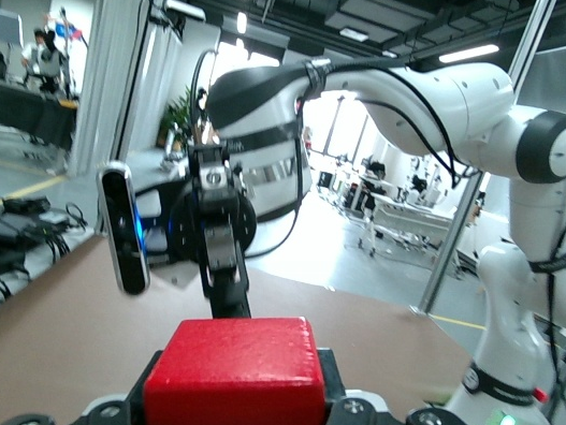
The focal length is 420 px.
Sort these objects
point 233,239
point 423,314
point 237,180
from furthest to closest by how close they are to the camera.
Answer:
point 423,314
point 237,180
point 233,239

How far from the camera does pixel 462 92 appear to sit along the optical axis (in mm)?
518

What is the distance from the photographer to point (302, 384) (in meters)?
0.118

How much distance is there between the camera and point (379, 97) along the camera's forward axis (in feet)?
1.642

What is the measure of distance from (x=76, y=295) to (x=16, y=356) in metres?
0.257

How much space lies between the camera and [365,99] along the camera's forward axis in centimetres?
50.6

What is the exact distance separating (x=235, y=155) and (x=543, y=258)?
1.959 ft

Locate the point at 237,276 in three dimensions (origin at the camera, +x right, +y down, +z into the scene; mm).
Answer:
(-42, 60, 388)

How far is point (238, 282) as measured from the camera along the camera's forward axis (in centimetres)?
38.9

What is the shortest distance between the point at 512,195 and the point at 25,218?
1.210 metres

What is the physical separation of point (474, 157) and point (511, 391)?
519 millimetres

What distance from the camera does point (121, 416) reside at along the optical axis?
0.112 m

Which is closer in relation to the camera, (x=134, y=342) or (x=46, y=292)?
(x=134, y=342)

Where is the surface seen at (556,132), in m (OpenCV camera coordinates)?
(0.349, -0.102, 0.538)

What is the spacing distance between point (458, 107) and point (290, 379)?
0.482 meters

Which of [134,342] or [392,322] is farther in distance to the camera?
[392,322]

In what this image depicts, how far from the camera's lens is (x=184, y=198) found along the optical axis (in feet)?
1.271

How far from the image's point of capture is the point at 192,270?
40.8 centimetres

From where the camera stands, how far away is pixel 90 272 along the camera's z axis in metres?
1.082

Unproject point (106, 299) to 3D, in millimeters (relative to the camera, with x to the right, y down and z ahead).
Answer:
(-415, 206, 964)

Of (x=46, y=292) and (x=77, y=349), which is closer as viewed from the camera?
(x=77, y=349)

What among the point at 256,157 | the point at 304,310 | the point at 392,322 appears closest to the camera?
the point at 256,157

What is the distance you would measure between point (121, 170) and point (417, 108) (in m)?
0.347
